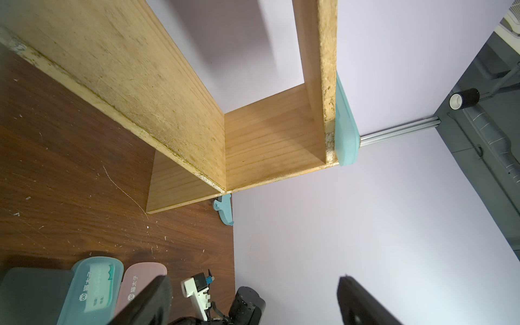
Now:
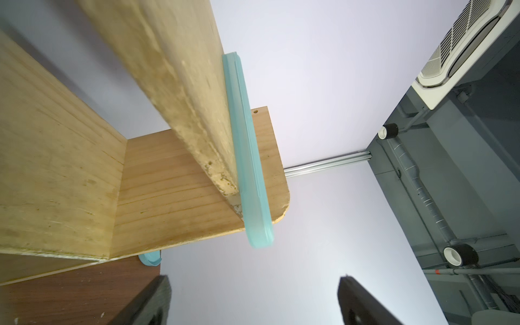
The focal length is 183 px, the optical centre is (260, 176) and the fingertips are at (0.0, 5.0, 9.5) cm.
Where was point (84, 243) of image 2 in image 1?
[216, 176]
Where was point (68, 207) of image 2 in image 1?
[207, 152]
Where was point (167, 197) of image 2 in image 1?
[260, 149]
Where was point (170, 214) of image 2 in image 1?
[264, 160]
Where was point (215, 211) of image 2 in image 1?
[299, 155]
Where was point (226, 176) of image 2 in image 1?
[333, 100]
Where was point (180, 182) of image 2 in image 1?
[268, 138]
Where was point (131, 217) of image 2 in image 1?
[236, 165]
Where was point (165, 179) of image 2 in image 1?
[257, 137]
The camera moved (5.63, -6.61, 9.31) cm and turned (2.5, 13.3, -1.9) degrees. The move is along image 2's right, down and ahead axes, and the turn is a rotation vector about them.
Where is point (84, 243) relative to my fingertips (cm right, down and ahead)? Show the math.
In image 1: (216, 176)
Lens distortion: small
Without the rotation = (216, 176) rotated by (-2.5, -13.3, 1.9) degrees = (167, 182)
Disparity in x = 167 - 84 = 83 px
Pixels from centre = 167 - 260 = -93 px
Depth = (focal length * move right - pixels from centre * move ahead) / disparity = (183 * 5.63 - (-93) * 9.31) / 83 = (1030.29 - (-865.83)) / 83 = 1896.12 / 83 = 22.8 cm
Right of the camera ≈ -22.0 cm
Down from the camera ≈ 7.8 cm
From the fingertips = (right, down, depth) - fingertips = (-22.0, 7.8, 22.8) - (0.0, 5.0, 9.5) = (-22.0, 2.8, 13.3) cm
If I closed now, would that point be between the fingertips? no
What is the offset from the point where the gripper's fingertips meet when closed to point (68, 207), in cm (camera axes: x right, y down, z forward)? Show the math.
In image 1: (207, 152)
Lens distortion: small
Without the rotation = (207, 152) rotated by (-2.5, -13.3, 1.9) degrees = (158, 155)
Disparity in x = 158 - 68 = 90 px
Pixels from centre = 158 - 260 = -102 px
Depth = (focal length * move right - pixels from centre * move ahead) / disparity = (183 * 5.63 - (-102) * 9.31) / 90 = (1030.29 - (-949.62)) / 90 = 1979.91 / 90 = 22.0 cm
Right of the camera ≈ -23.2 cm
Down from the camera ≈ 3.4 cm
From the fingertips = (right, down, depth) - fingertips = (-23.2, 3.4, 22.0) - (0.0, 5.0, 9.5) = (-23.2, -1.6, 12.5) cm
If I closed now, would that point be between the fingertips? no
